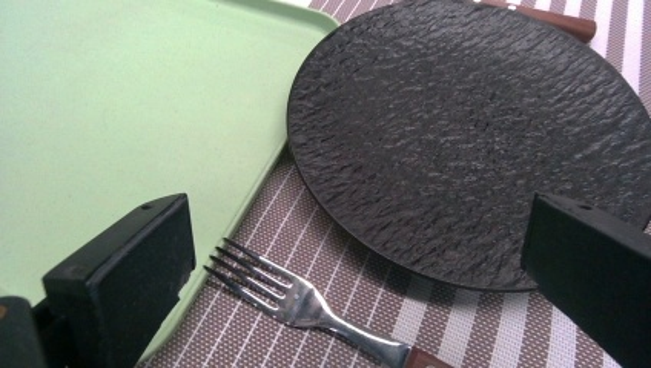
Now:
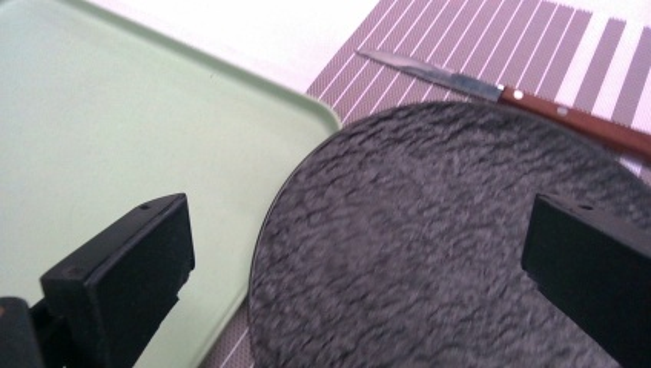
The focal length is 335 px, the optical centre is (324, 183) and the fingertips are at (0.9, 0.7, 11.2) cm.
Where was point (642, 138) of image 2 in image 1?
[580, 23]
